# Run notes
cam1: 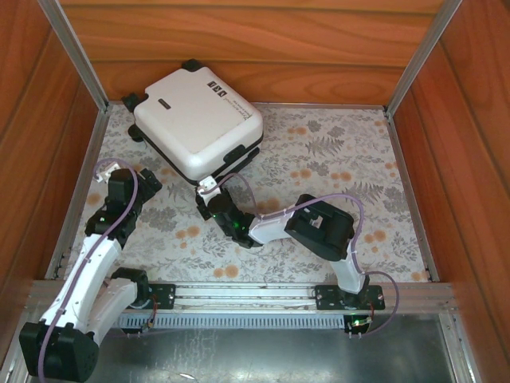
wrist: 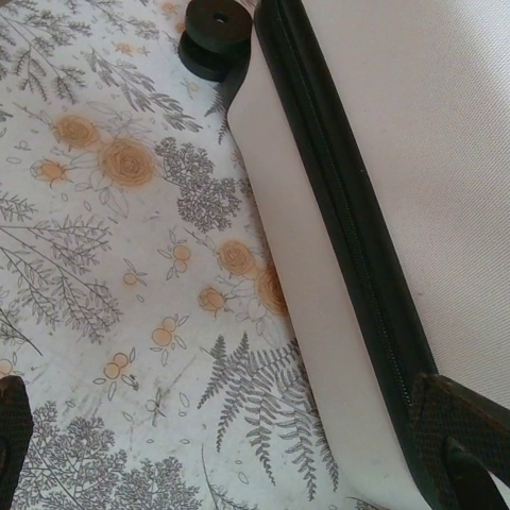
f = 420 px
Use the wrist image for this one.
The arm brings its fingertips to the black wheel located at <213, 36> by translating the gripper 0.01 metres to the left, 0.08 metres up and 0.30 metres forward.
